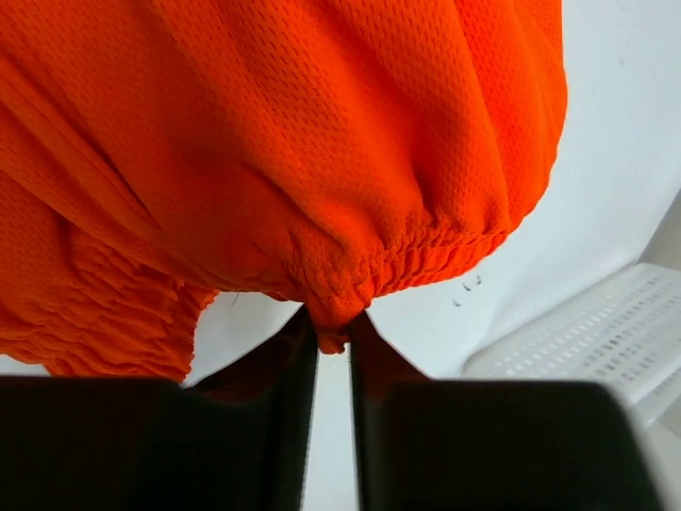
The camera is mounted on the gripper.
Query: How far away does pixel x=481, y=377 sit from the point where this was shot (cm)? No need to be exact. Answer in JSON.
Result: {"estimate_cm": 35}
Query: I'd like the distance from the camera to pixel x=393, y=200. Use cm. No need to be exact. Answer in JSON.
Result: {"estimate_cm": 11}
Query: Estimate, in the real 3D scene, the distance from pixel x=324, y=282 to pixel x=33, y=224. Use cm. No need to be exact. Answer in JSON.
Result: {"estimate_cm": 7}
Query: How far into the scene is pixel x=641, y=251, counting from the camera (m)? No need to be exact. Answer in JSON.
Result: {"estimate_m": 0.46}
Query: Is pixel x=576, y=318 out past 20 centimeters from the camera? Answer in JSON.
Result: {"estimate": true}
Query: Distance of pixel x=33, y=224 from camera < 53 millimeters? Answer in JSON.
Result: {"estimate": false}
